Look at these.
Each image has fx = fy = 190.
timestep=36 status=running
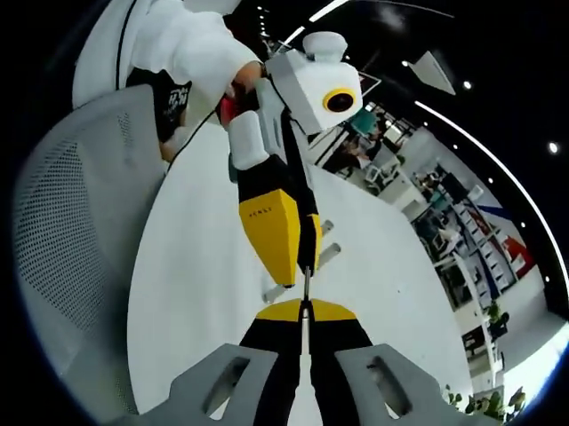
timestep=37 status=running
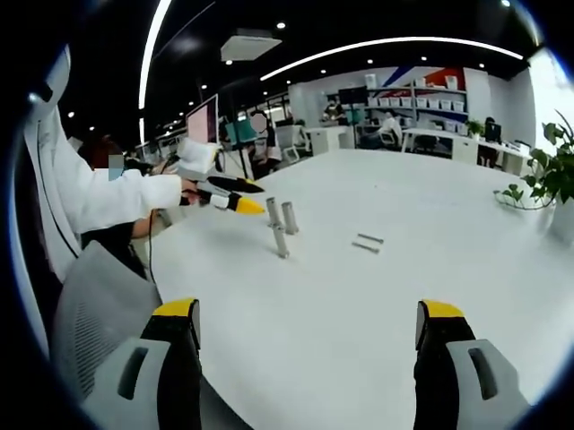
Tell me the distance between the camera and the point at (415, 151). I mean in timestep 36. 4.73 meters from the camera.
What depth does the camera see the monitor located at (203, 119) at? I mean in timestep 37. It's about 0.74 meters away.
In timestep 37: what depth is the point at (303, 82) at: Somewhere near 5.12 meters.
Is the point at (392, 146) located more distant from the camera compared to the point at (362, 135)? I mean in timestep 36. Yes
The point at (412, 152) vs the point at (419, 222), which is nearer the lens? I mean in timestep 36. I'd say the point at (419, 222).
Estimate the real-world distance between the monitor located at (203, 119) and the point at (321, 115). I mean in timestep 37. They're about 5.43 meters apart.
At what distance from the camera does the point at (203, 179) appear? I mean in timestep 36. Close to 0.32 meters.
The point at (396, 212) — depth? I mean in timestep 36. About 0.96 meters.
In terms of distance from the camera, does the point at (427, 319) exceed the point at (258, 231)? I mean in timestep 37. No
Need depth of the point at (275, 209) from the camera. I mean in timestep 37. Roughly 0.40 meters from the viewpoint.
